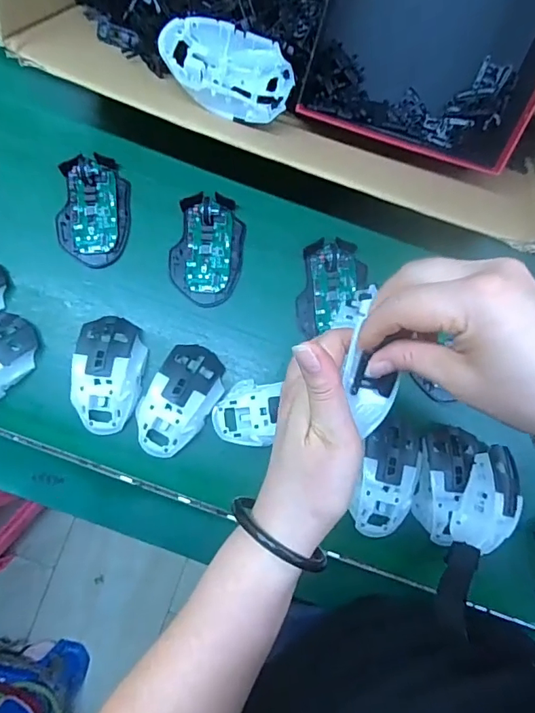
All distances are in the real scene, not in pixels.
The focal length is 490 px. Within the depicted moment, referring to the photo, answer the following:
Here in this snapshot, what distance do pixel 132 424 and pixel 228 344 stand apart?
126 mm

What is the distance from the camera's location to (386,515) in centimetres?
47.5

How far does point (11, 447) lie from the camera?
491 millimetres

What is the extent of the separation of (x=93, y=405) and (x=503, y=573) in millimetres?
451

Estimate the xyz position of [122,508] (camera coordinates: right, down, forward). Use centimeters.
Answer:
(-14.8, 15.5, 49.5)

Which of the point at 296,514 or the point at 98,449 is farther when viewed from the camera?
the point at 98,449

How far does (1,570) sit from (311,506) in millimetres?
1257

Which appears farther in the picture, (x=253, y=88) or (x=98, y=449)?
(x=98, y=449)

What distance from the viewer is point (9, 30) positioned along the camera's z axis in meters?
0.41

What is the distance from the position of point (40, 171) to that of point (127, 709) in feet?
1.62

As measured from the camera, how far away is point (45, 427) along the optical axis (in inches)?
19.74

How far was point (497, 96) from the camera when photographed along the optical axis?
1.479 feet

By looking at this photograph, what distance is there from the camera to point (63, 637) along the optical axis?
120.0cm

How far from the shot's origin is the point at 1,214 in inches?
20.25

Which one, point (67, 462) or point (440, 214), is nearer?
point (440, 214)

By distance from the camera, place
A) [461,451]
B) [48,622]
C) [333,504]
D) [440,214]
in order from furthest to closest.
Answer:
1. [48,622]
2. [461,451]
3. [440,214]
4. [333,504]

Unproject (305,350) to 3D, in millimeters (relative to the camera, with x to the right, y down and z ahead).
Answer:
(19, -3, 241)

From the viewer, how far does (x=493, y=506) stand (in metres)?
0.45

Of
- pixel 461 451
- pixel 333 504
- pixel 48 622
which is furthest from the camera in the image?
pixel 48 622

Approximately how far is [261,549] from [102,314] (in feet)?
1.10

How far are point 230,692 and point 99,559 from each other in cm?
109.0

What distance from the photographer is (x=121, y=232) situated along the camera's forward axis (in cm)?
51.5

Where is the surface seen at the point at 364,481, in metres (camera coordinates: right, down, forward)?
(0.094, 0.121, 0.471)
